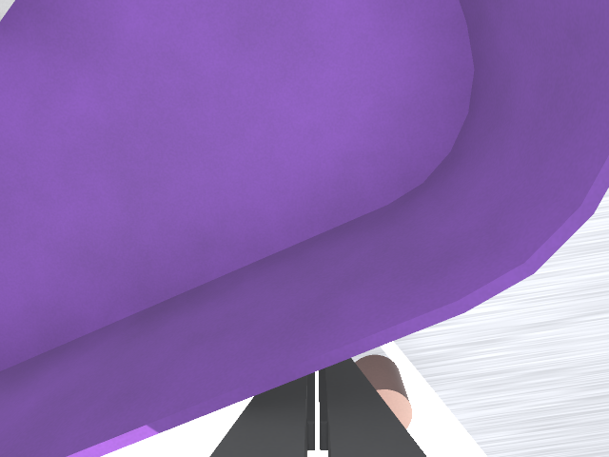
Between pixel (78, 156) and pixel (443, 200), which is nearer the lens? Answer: Pixel (443, 200)
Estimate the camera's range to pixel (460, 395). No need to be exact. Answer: Approximately 19 cm
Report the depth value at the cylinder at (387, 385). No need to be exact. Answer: Approximately 17 cm
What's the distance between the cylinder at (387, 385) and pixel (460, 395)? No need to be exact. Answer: Approximately 4 cm
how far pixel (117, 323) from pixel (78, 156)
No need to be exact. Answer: Approximately 6 cm
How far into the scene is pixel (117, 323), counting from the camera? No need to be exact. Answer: Approximately 18 cm
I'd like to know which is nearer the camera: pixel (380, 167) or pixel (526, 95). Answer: Pixel (526, 95)
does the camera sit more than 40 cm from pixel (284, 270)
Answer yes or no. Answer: No
